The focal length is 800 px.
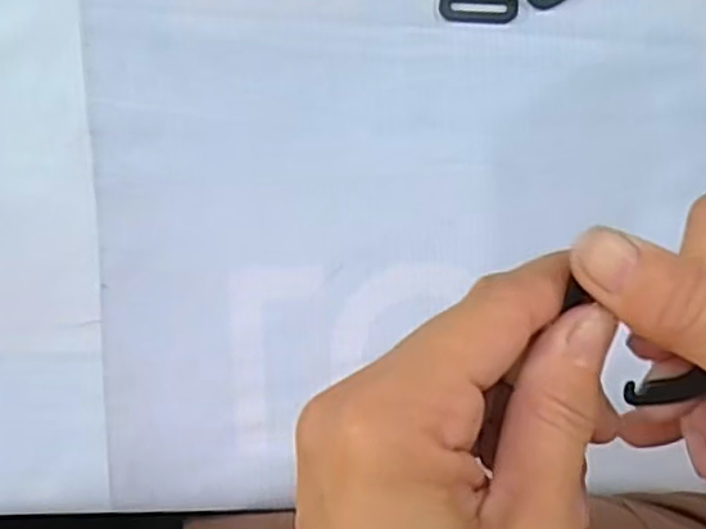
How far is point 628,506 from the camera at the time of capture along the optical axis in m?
0.347

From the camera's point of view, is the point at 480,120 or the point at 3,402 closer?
the point at 480,120

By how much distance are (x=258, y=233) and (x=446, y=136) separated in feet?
0.340

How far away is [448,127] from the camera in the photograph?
377mm

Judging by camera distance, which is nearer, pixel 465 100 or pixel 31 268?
pixel 465 100

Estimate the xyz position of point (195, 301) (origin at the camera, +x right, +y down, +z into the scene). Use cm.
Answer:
(-7.8, 1.8, 40.9)

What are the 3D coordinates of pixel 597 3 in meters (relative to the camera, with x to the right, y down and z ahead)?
(0.115, -0.123, 0.360)

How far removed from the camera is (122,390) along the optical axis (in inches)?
16.58

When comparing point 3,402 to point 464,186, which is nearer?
point 464,186

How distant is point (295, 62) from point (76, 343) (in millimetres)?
179

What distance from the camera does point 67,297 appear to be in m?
0.416

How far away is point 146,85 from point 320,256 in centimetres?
11.8

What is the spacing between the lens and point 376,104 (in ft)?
1.249

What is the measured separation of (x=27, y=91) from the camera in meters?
0.399

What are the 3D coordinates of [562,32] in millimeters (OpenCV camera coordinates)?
(99, -109, 364)

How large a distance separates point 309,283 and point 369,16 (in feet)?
0.433

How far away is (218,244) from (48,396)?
121 mm

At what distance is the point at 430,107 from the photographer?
0.377 metres

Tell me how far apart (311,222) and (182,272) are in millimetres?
69

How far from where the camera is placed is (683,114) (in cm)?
36.3

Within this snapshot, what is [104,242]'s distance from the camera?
0.408 meters
